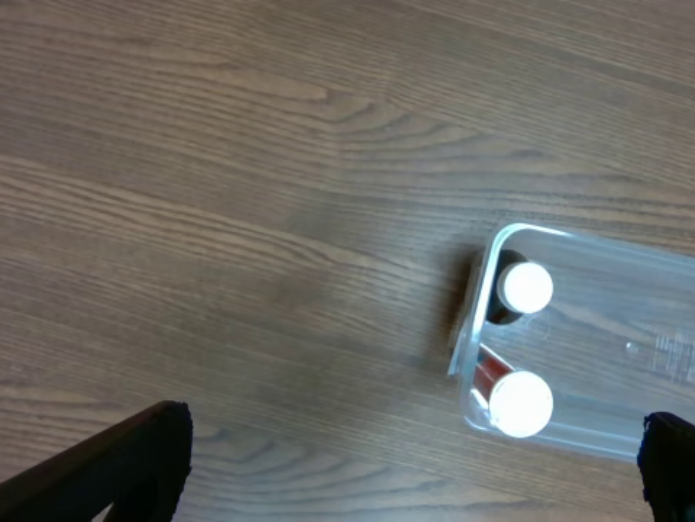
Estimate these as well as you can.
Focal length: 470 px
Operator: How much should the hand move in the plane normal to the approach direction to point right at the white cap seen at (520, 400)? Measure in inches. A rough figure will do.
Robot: Move 2 inches right and 4 inches down.
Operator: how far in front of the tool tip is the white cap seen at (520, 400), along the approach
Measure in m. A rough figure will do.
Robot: About 0.12 metres along the axis.
